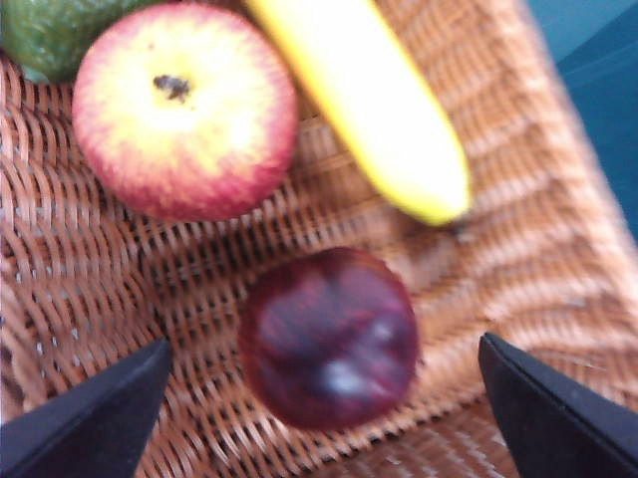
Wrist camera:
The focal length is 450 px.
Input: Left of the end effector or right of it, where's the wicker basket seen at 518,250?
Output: Right.
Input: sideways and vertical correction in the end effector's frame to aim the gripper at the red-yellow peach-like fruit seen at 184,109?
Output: 40 millimetres to the left, 61 millimetres up.
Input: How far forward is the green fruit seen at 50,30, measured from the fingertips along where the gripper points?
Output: 60 millimetres.
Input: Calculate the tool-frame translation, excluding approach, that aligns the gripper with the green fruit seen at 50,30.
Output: 92 millimetres to the left, 83 millimetres up.
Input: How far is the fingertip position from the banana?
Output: 87 millimetres.
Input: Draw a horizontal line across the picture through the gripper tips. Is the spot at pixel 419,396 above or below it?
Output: Below.
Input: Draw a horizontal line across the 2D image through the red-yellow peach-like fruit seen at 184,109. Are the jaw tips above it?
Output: No.
